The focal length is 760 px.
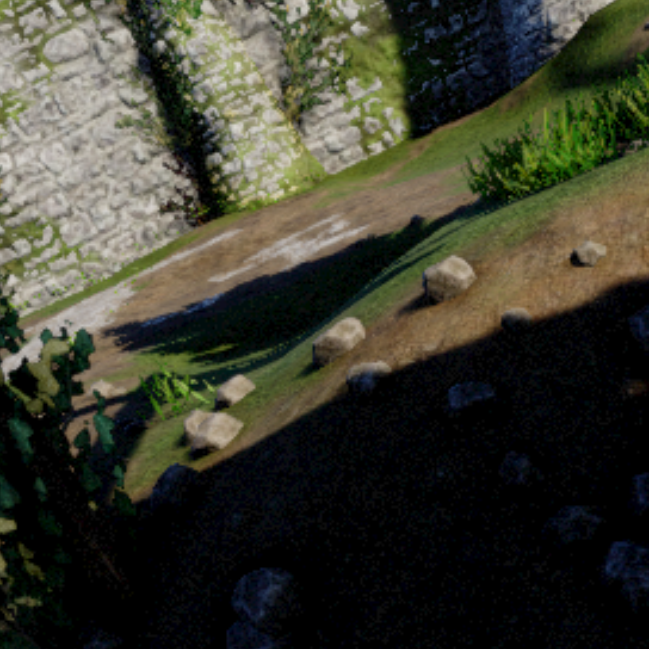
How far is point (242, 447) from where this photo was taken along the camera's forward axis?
4360 millimetres

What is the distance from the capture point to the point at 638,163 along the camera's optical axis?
448cm

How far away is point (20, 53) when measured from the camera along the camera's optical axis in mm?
24176

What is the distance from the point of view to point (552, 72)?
20.8 metres

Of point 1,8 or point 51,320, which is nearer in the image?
point 51,320

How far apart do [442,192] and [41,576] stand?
13.4 meters

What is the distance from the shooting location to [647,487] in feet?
8.70

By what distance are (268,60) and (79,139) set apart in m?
6.15

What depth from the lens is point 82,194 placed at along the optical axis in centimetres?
2509

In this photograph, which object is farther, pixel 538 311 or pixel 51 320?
pixel 51 320

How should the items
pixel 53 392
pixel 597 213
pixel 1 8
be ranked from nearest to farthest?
pixel 53 392 → pixel 597 213 → pixel 1 8

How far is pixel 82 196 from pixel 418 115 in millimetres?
10740

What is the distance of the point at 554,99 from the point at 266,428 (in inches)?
689

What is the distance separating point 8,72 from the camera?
79.7 feet

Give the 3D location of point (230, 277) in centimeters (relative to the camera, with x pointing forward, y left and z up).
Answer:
(1690, 195, 85)

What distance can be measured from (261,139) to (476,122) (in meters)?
6.33

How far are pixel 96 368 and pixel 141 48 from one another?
15002 millimetres

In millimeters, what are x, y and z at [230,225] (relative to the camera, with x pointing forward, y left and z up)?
(22163, 2520, 2550)

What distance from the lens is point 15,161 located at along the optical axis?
24.8 meters

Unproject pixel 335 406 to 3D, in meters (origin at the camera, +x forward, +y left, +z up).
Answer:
(3.96, -0.07, -0.45)

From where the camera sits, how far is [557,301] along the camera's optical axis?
369cm

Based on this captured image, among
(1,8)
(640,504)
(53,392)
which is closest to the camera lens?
(640,504)

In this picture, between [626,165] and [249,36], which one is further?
[249,36]
